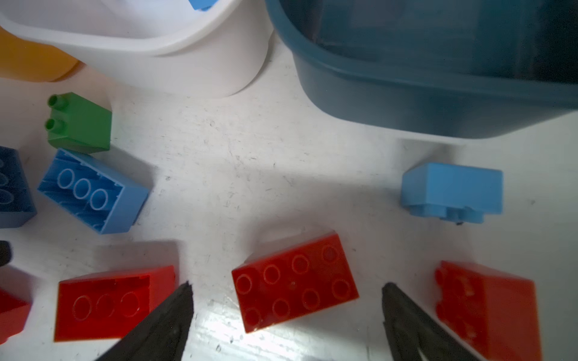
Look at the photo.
Prompt: The surface at <50, 224> is further than the surface at <316, 168> by how much? Measure in inches. A rough figure will do.
Response: 1 inch

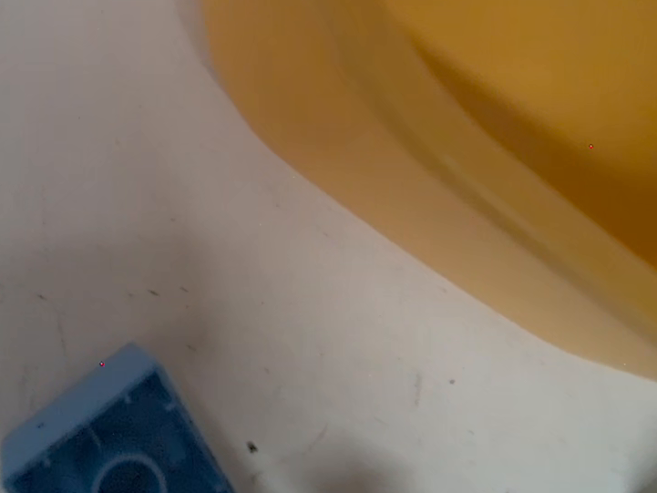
Prompt: The surface at <559, 407> is further than the surface at <190, 325> by how much? Measure in inches. A rough figure will do.
Response: 2 inches

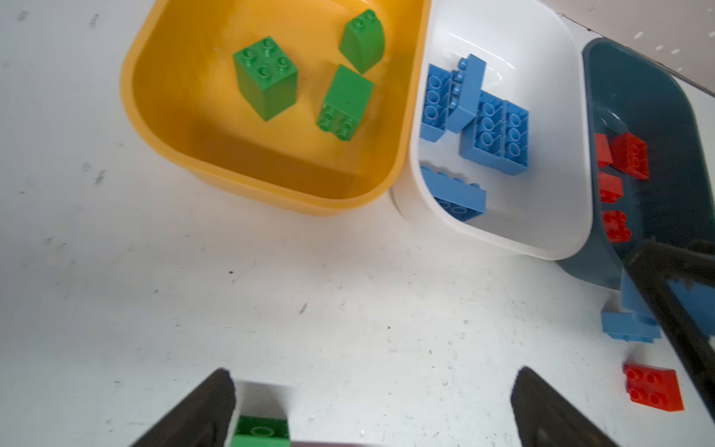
Prompt: The surface at <539, 264> is further than the surface at <91, 318> by how much? Measure in inches. A rough figure will do.
Response: 4 inches

